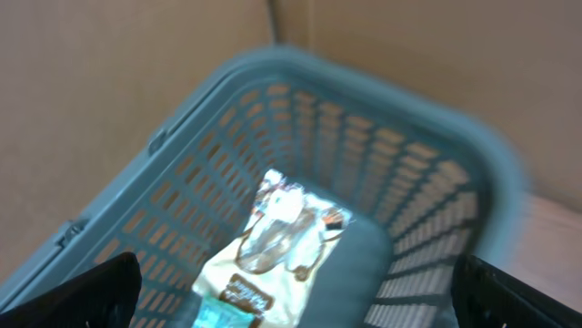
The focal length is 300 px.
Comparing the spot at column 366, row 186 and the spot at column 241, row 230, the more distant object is the spot at column 241, row 230.
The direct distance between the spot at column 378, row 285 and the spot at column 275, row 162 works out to 24 centimeters.
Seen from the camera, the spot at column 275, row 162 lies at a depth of 46 centimeters.
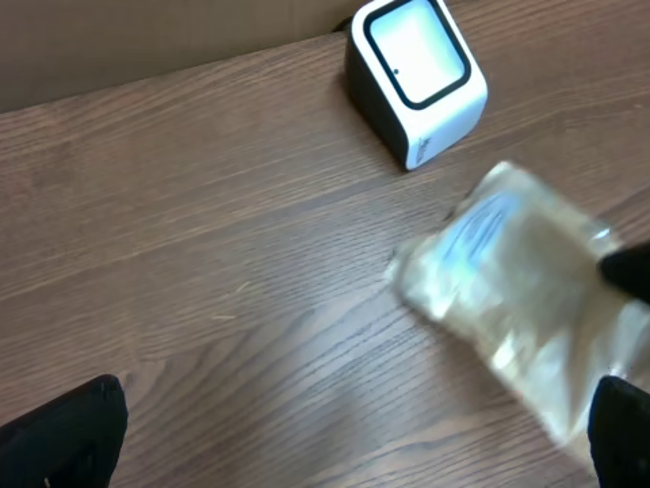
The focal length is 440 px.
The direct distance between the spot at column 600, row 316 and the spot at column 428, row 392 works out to 15 centimeters.
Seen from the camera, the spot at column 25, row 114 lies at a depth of 41 centimeters.
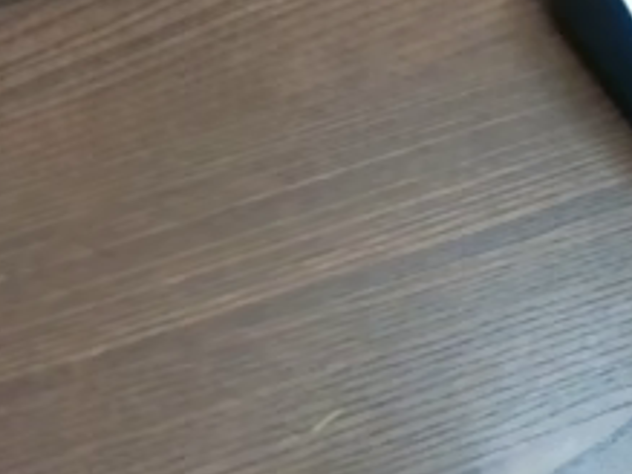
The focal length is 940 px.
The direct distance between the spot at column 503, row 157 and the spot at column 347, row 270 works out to 8 centimeters.
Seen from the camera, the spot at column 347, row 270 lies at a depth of 39 centimeters.
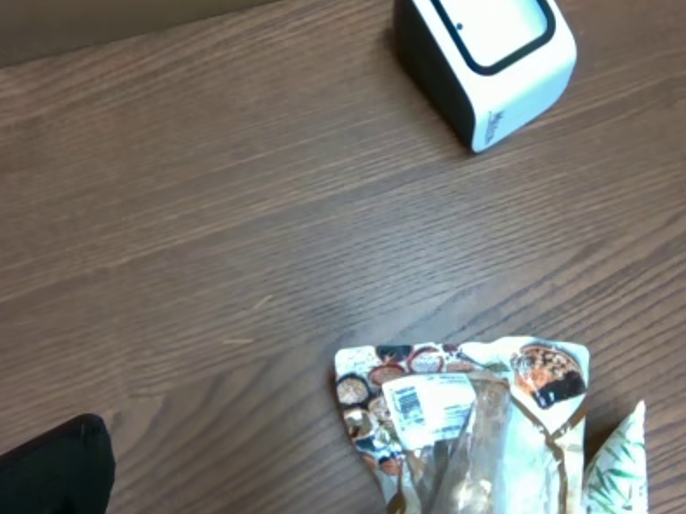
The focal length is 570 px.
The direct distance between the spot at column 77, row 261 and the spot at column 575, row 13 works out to 41 centimeters.
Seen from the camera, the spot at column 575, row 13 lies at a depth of 43 centimeters.
